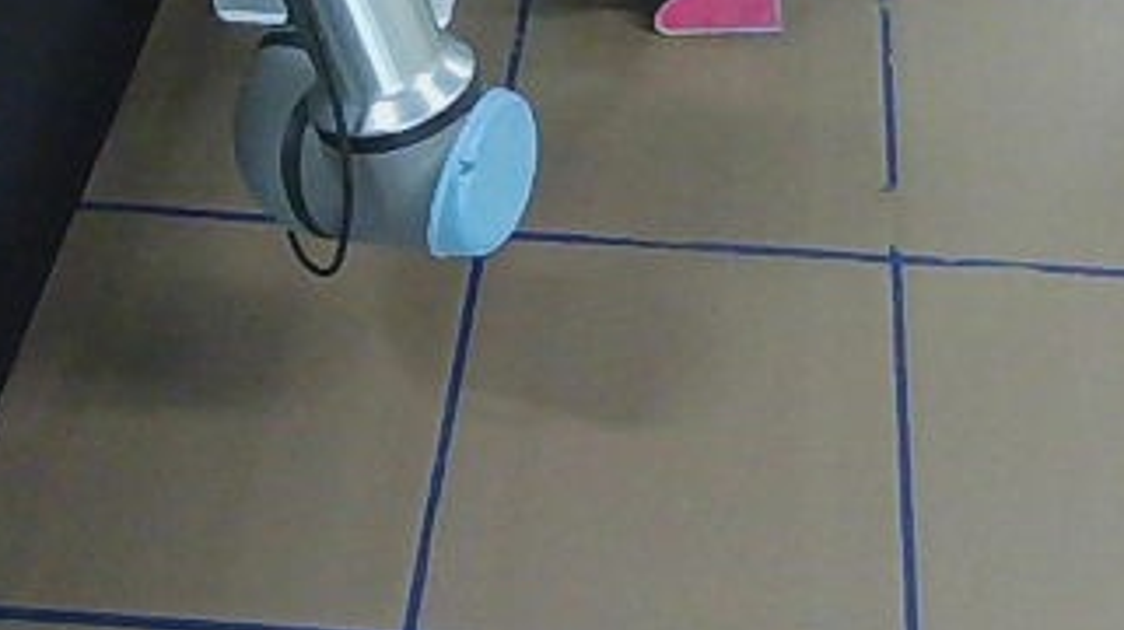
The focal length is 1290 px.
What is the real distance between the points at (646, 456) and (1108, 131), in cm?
60.7
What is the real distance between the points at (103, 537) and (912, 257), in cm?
76.0
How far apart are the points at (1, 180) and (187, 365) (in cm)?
33.5
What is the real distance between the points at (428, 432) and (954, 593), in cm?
46.4
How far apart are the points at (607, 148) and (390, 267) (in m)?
0.252
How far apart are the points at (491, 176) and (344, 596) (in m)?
0.395
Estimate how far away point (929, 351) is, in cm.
117.8
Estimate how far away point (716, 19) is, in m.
1.418
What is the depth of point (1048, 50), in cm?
140.1
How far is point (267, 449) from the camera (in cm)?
111.9
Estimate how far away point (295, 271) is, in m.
1.220
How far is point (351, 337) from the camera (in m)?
1.183
